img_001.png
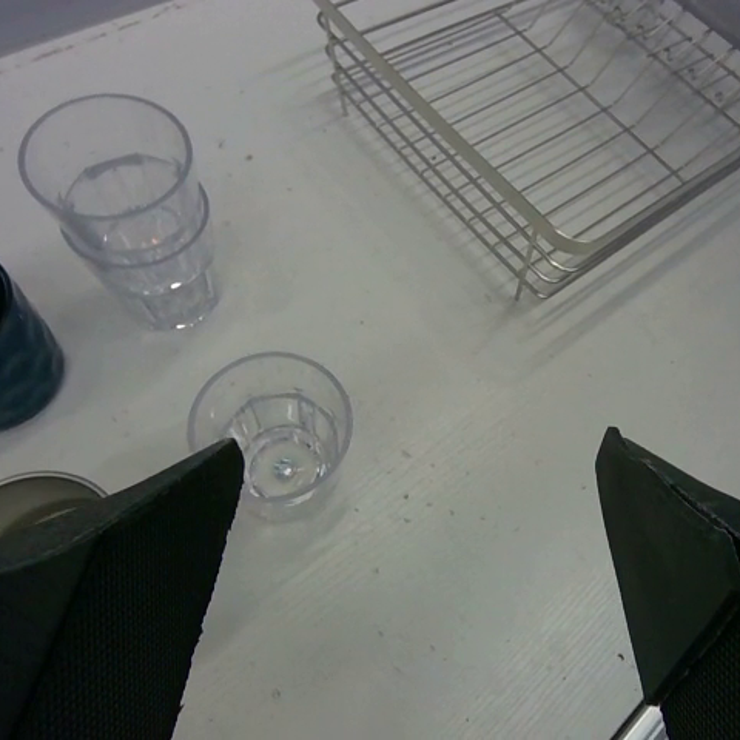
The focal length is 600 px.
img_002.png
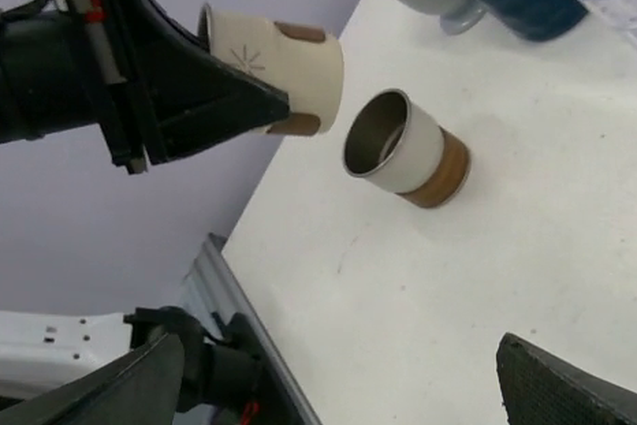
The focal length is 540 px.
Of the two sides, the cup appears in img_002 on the right.
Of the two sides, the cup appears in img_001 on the left.
